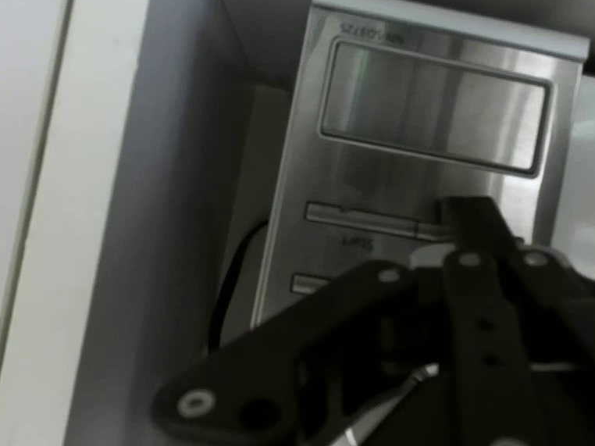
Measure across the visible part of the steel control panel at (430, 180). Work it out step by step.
True span ≈ 8.4 cm
Edges: (282, 152), (554, 204)
Span in pixels = √((554 − 282)² + (204 − 152)²) = 277 px
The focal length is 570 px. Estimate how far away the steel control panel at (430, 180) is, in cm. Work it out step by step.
Depth = focal length × true span ÷ span in pixels = 570 × 8.4 ÷ 277 = 17.3 cm
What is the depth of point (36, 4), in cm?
15.0
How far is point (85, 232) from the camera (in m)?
0.153
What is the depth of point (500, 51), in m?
0.171
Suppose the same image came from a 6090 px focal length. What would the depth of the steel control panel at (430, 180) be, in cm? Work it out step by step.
Depth = focal length × true span ÷ span in pixels = 6090 × 8.4 ÷ 277 = 184.7 cm
